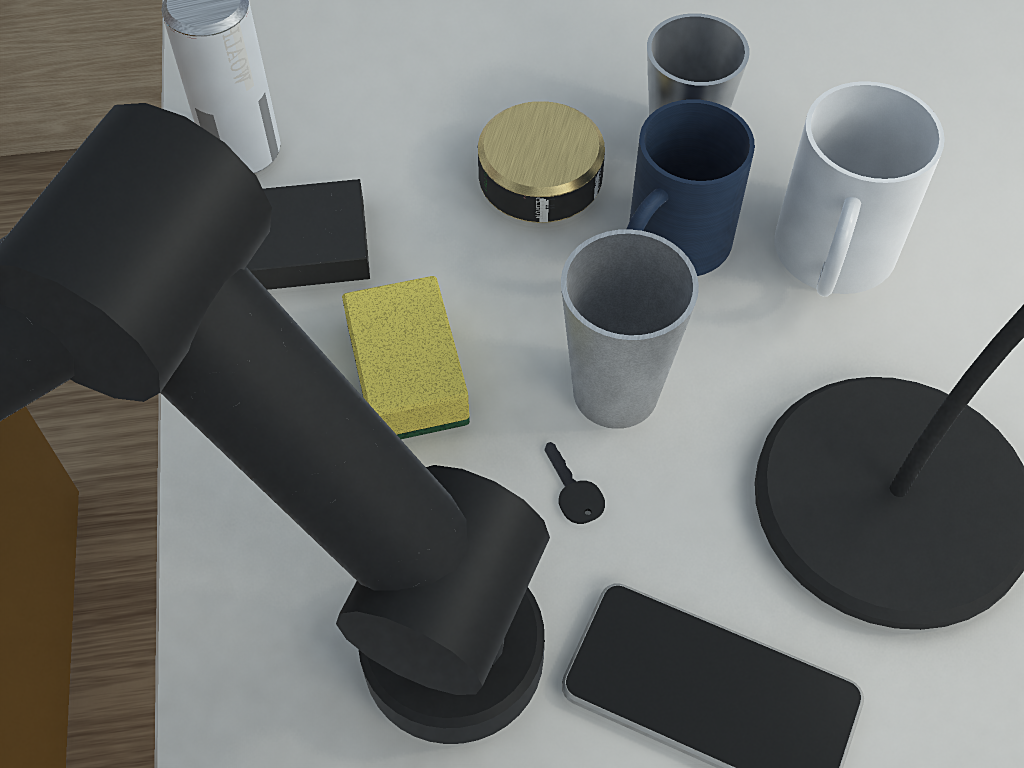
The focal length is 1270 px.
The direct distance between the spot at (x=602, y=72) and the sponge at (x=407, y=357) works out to 30 centimetres.
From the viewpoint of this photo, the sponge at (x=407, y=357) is 76 centimetres away.
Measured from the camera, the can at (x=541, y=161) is 84 centimetres away.
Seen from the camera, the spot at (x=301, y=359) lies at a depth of 50 centimetres.
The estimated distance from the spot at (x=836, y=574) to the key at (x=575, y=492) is 15 centimetres.
